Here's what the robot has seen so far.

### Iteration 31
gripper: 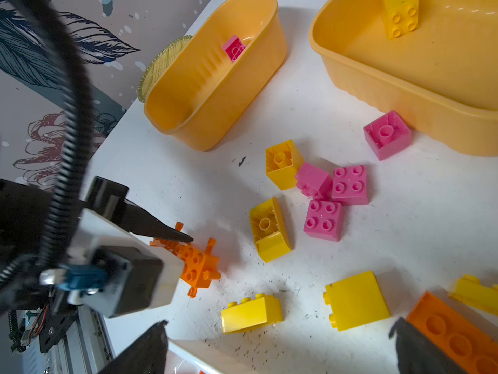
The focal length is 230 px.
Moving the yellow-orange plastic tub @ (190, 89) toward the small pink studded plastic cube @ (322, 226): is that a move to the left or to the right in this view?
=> right
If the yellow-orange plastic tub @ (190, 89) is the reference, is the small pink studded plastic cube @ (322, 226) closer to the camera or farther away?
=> closer
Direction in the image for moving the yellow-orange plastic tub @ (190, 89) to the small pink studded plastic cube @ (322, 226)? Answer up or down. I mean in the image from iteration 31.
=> down

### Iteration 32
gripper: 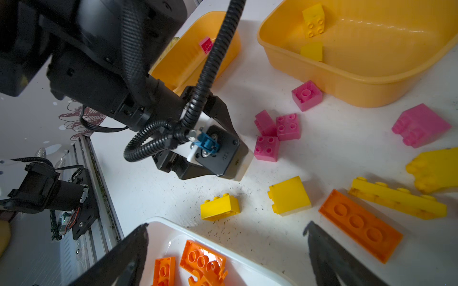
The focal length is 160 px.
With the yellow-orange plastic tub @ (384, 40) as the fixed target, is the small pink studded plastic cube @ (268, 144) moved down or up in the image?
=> up
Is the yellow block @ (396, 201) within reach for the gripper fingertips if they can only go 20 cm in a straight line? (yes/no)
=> yes
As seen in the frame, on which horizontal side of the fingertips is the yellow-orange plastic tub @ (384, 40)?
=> right
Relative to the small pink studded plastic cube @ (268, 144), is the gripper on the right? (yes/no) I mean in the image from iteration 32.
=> no
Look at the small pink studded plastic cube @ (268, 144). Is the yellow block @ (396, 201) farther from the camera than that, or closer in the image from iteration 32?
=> closer
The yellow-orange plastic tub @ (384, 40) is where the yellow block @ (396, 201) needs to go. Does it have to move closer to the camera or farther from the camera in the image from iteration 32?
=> farther
